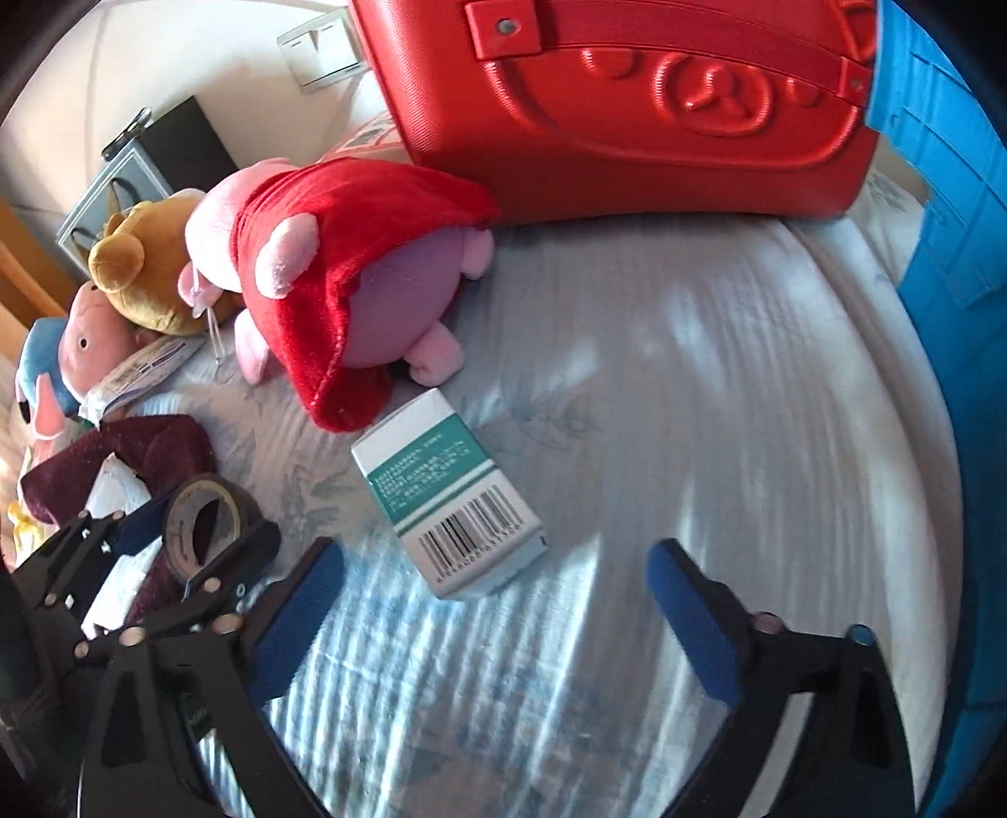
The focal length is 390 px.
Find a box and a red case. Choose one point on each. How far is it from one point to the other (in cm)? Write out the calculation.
Box: at (421, 452), depth: about 11.2 cm
Red case: at (574, 109), depth: about 11.0 cm
Difference in the image plane: about 14.0 cm
Depth difference = 11.2 - 11.0 = 0.2 cm
Distance = sqrt(difference in the image plane^2 + depth difference^2) = sqrt(14.0^2 + 0.2^2) = 14.0 cm
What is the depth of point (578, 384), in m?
0.131
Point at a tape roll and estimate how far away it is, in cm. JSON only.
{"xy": [211, 512], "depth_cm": 13.5}
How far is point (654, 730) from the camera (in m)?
0.080
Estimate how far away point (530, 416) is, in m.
0.129
